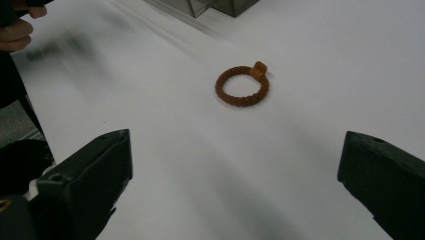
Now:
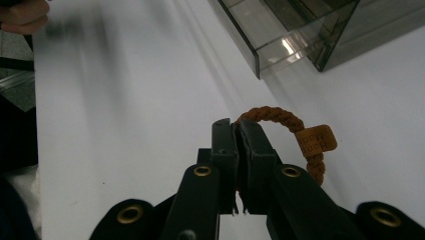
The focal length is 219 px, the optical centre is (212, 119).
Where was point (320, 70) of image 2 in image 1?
[233, 16]
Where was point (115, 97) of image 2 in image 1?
[98, 74]
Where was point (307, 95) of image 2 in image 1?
[230, 29]
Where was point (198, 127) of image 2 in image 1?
[166, 67]
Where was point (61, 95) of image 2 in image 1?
[52, 88]
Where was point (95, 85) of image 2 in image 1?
[80, 73]
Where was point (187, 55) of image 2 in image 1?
[146, 36]
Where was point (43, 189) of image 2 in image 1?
[53, 145]
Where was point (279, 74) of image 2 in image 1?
[210, 26]
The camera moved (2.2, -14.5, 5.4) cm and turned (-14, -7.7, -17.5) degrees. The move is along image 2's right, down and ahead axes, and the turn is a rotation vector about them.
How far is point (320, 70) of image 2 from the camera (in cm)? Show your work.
In image 1: (233, 16)
Lens distortion: small
Without the rotation = (233, 16) rotated by (14, 7.7, 17.5) degrees = (315, -45)
Disparity in y = -45 - 70 = -115 px
Pixels from centre = -45 - 119 = -164 px
Depth = (focal length * move down - pixels from centre * move ahead) / disparity = (219 * (-14.5) - (-164) * 5.4) / (-115) = (-3175.5 - (-885.6)) / (-115) = -2289.9 / (-115) = 19.9 cm
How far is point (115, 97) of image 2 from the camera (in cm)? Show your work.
In image 1: (98, 74)
Lens distortion: small
Without the rotation = (98, 74) rotated by (14, 7.7, 17.5) degrees = (151, -11)
Disparity in y = -11 - 97 = -108 px
Pixels from centre = -11 - 119 = -130 px
Depth = (focal length * move down - pixels from centre * move ahead) / disparity = (219 * (-14.5) - (-130) * 5.4) / (-108) = (-3175.5 - (-702)) / (-108) = -2473.5 / (-108) = 22.9 cm
